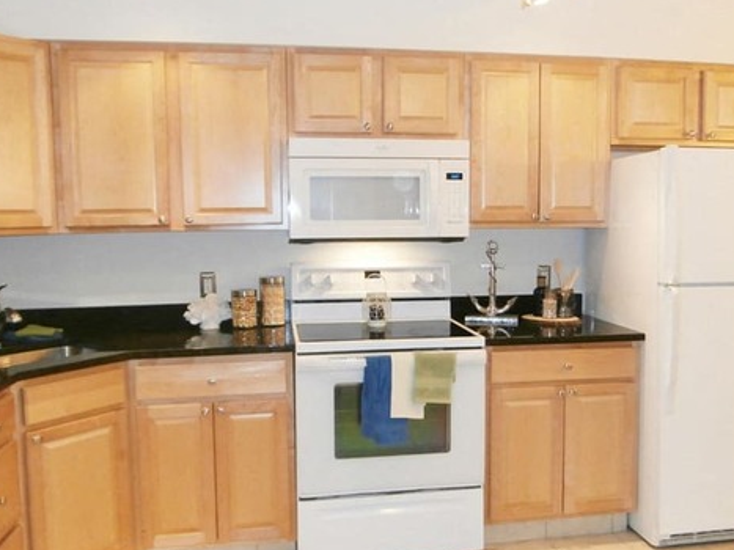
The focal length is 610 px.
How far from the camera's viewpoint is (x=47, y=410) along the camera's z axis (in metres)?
2.25

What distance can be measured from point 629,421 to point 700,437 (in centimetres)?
29

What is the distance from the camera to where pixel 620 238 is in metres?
2.87

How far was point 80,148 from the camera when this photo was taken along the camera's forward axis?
8.61 ft

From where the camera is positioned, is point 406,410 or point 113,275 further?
point 113,275

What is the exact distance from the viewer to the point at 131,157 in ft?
8.73

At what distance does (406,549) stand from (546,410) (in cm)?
85

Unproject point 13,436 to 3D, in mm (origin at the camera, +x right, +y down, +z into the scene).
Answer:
(-1199, 546, 2138)

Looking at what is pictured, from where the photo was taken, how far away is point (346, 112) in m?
2.73

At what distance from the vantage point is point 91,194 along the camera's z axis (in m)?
2.66

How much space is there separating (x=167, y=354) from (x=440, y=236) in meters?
1.28

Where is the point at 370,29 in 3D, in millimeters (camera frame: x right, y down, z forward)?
(15, -1093, 2684)

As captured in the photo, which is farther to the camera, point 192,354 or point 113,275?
point 113,275

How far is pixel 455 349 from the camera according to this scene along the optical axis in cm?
258

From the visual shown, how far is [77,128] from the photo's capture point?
262 cm

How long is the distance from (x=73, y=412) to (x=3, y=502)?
1.19ft

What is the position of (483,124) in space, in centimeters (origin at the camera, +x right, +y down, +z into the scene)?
(54, -70, 280)

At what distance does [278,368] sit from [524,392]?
108cm

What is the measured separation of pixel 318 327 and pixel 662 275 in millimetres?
1538

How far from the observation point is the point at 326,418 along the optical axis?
2.54 m
